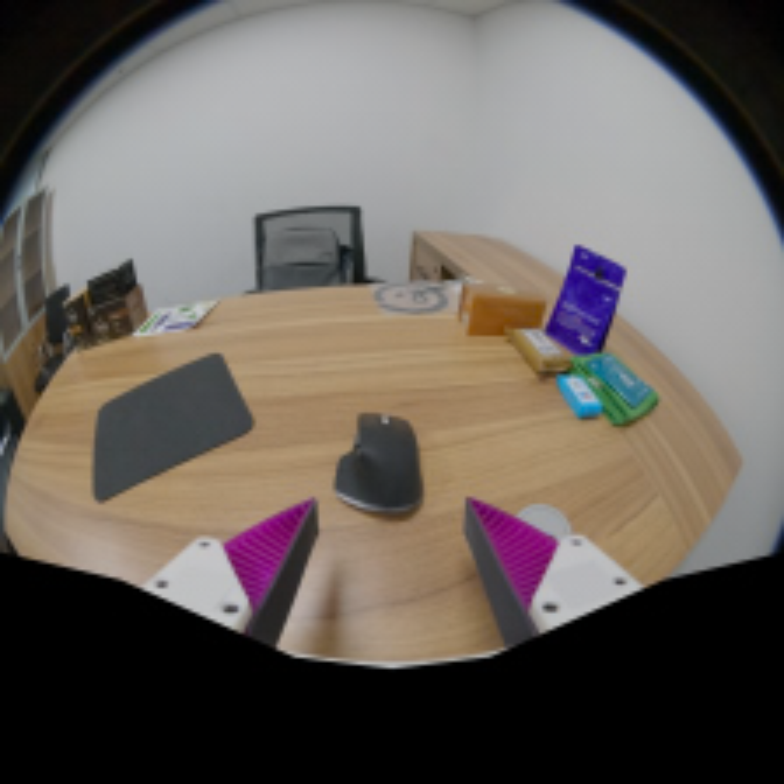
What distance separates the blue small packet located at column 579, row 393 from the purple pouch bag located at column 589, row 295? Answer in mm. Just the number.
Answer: 219
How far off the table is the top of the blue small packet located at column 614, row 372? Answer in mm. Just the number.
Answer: 37
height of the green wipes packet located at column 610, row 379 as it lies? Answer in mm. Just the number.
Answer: 37
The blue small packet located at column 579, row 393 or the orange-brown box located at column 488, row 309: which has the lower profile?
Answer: blue small packet
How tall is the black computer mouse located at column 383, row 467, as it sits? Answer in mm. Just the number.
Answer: 47
